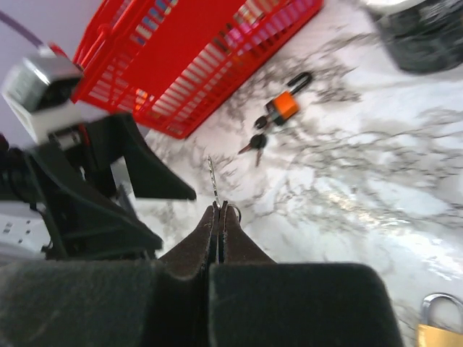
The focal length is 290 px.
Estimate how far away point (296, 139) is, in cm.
39.8
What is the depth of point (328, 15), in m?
0.458
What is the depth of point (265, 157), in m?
0.428
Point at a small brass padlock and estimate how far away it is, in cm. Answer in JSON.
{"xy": [425, 336], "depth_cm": 21.3}
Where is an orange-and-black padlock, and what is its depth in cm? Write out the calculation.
Pixel: (283, 106)
Endpoints: (261, 128), (312, 77)
Apparent size = sqrt((312 - 261)^2 + (128 - 77)^2) = 72 px
Actual size: about 10.8 cm
Distance from the camera = focal length * actual size / apparent size = 290 * 10.8 / 72 = 43.5 cm
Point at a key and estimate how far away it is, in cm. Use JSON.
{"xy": [257, 141], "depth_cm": 43.8}
